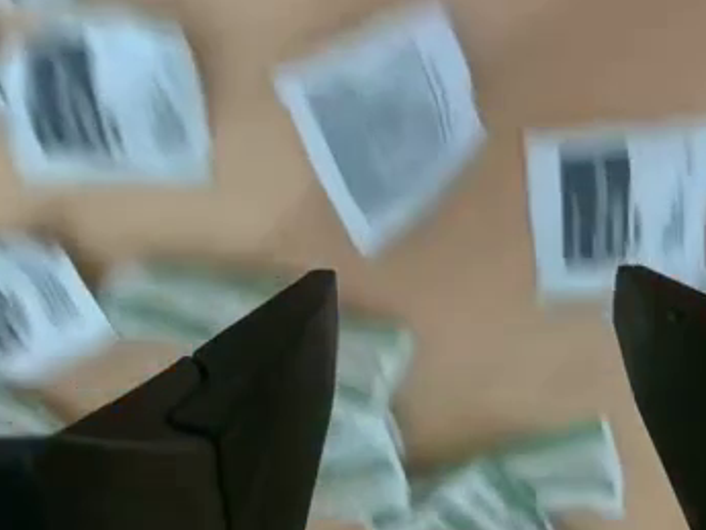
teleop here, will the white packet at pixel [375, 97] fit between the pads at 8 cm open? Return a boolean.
true
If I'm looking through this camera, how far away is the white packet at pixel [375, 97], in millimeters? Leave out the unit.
180
